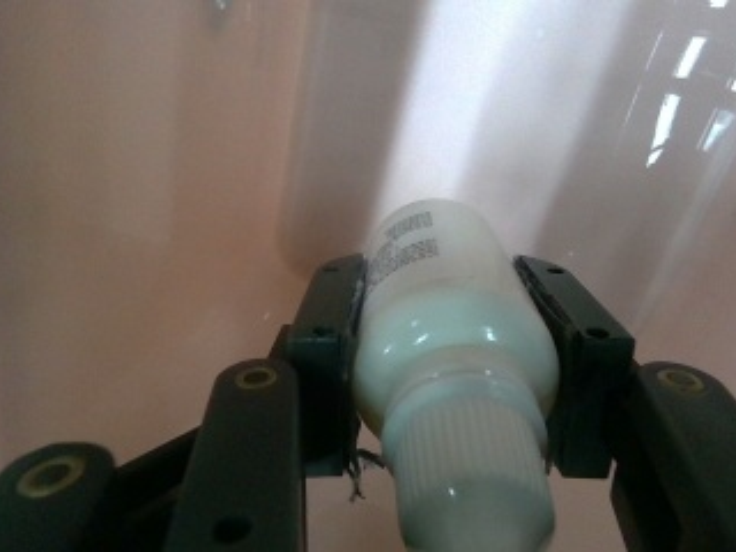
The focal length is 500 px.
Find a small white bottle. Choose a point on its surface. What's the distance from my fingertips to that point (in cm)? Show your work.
Where the fingertips would meet: at (427, 304), depth ≈ 11.2 cm
Small white bottle: at (454, 385), depth ≈ 6.8 cm
Ahead = object depth − fingertip depth = 6.8 − 11.2 = -4.4 cm
Right of the fingertips ≈ 0.0 cm
Down from the fingertips ≈ 0.8 cm
Total distance = √(ahead² + right² + down²) = √((-4.4)² + 0.0² + 0.8²) = 4.5 cm
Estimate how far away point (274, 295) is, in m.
0.198
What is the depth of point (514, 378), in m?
0.070
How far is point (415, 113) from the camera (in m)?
0.169
